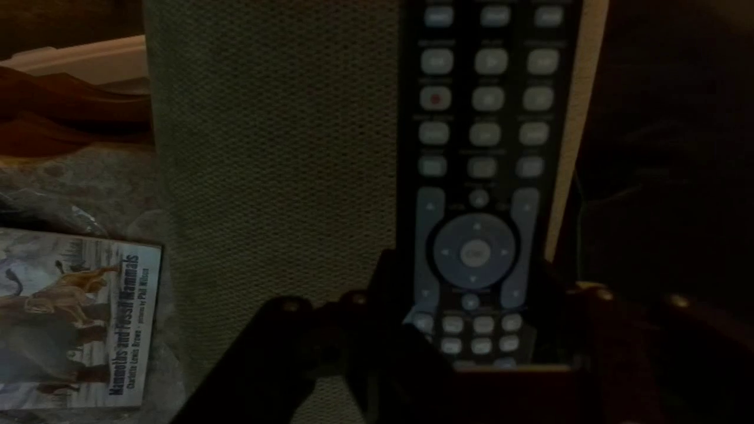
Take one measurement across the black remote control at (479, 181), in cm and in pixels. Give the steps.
Actual size ≈ 4.9 cm
Edges: (397, 179), (553, 184)
Apparent size = sqrt((553 - 397)^2 + (184 - 179)^2) = 156 px
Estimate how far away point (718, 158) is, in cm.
30.0
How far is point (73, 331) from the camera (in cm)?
34.0
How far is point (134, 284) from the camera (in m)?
0.34
